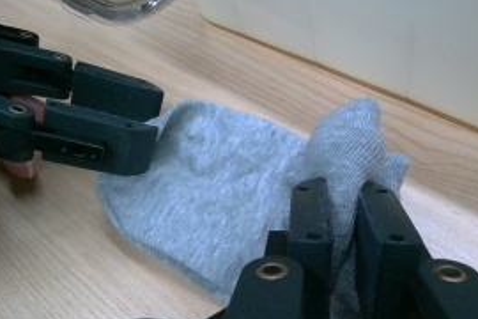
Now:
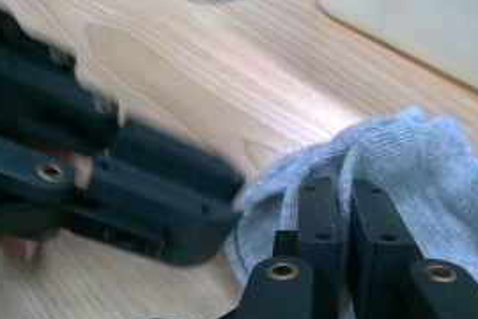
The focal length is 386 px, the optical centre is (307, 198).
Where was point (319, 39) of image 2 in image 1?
[201, 41]
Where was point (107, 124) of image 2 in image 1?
moved
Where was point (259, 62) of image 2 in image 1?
[155, 63]
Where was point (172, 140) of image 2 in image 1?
moved
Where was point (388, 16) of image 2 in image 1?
[240, 16]
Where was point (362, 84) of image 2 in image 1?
[229, 68]
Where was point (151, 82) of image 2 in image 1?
hidden
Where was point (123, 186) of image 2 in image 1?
moved
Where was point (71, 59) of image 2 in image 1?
moved
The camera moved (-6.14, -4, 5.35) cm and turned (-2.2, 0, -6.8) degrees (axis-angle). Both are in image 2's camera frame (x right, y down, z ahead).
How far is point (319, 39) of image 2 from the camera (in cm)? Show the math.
Same point in image 1: (201, 41)
Lens distortion: small
With the camera's turn undone = (201, 41) rotated by (2.2, 0, 6.8) degrees = (220, 12)
Disparity in x = 220 - 319 = -99 px
Pixels from centre = 220 - 307 = -87 px
Depth = (focal length × move right - pixels from centre × move ahead) / disparity = (386 × (-6.14) - (-87) × 5.35) / (-99) = (-2370.04 - (-465.45)) / (-99) = -1904.59 / (-99) = 19.2 cm
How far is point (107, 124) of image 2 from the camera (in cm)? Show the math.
Same point in image 1: it moved, so can't triangulate
Depth by eye ≈ 11.3 cm
